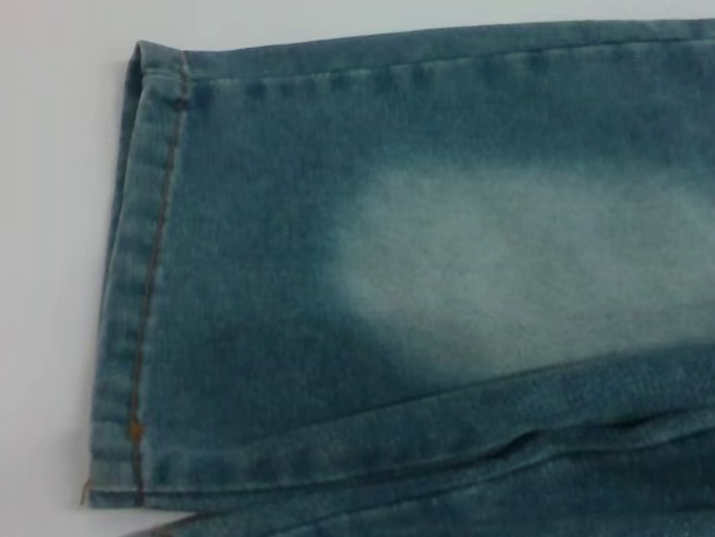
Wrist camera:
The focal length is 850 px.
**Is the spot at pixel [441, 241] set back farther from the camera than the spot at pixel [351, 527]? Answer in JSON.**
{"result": true}

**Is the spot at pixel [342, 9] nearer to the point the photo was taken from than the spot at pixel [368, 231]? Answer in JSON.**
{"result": false}

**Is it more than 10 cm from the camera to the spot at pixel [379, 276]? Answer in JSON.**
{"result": true}

